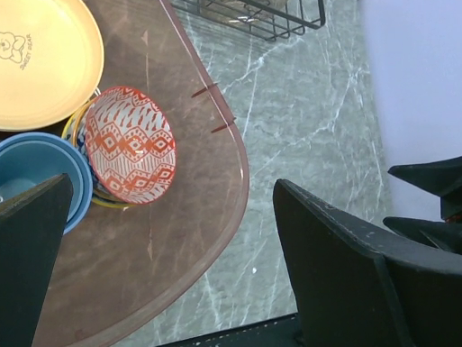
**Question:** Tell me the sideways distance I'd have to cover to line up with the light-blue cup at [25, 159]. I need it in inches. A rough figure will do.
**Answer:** 6 inches to the left

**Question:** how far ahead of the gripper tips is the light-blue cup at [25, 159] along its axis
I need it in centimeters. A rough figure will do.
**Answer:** About 11 centimeters

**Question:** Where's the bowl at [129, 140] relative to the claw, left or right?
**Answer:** Left

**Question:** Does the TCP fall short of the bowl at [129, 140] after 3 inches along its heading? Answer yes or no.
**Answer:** Yes

